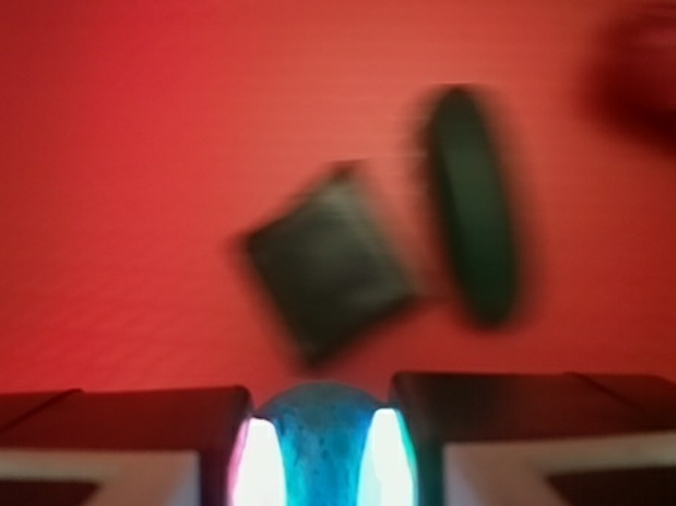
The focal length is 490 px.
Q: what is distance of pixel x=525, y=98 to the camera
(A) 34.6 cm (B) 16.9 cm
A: B
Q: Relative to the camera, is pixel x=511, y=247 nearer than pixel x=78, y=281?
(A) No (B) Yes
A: B
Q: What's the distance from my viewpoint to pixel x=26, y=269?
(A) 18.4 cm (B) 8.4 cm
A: A
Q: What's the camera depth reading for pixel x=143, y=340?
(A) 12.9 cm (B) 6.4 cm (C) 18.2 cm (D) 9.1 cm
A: C
